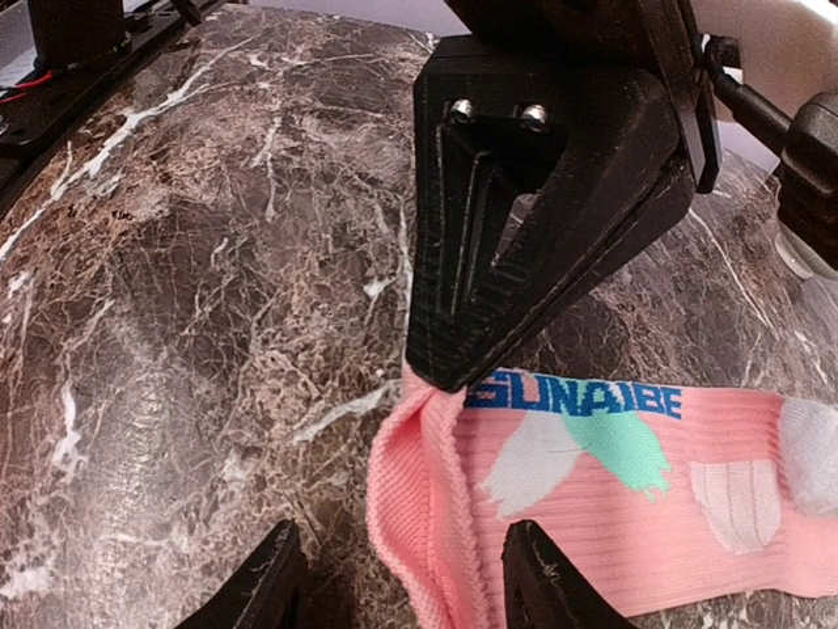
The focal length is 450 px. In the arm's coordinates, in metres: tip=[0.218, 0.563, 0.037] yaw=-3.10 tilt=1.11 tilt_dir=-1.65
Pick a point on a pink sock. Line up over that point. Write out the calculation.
Pink sock: pixel (682, 497)
Where the gripper would land: (401, 547)
Gap right in the image ≈ 0.096 m
Gap up in the image ≈ 0.010 m
Image right, in the arm's axes = (cos(yaw), sin(yaw)) = (cos(-3.10), sin(-3.10)) = (-0.999, -0.042)
Image up, in the arm's axes = (-sin(yaw), cos(yaw)) = (0.042, -0.999)
Move = gap right * image right + gap up * image up = 0.096 * (-0.999, -0.042) + 0.010 * (0.042, -0.999) = (-0.095, -0.014) m
New position = tip + move = (0.218, 0.563) + (-0.095, -0.014) = (0.123, 0.549) m
Length of the move = sqrt((-0.095)^2 + (-0.014)^2) = 0.096 m
Lined up before the move (within 0.02 m)? 0.096 >= 0.02, so no
